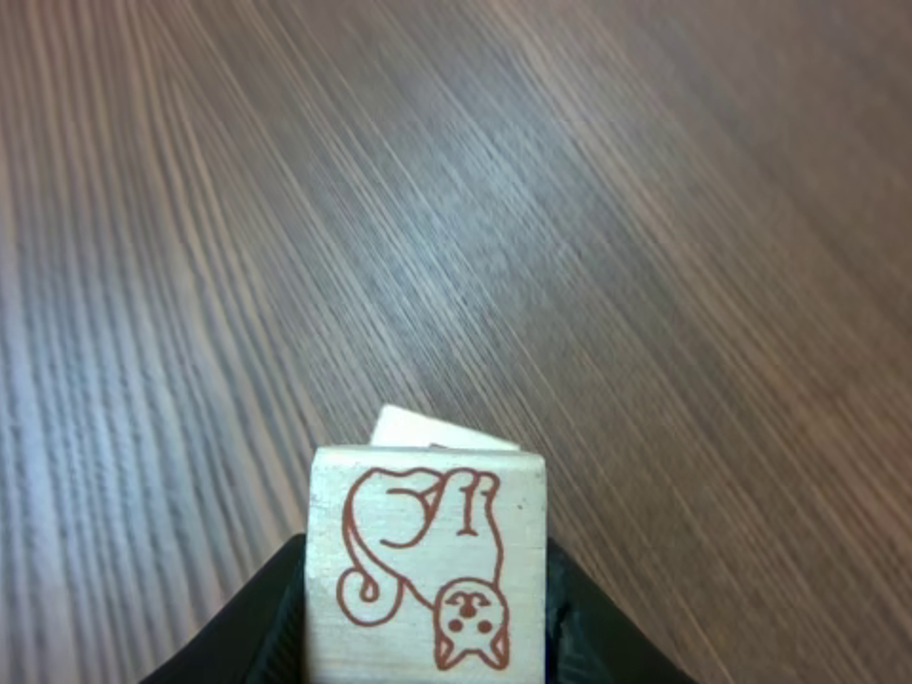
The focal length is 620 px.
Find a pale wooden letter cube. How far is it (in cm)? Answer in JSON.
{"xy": [424, 551], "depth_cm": 8.2}
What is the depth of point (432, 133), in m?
0.226
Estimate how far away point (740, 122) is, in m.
0.211
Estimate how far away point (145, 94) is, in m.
0.250
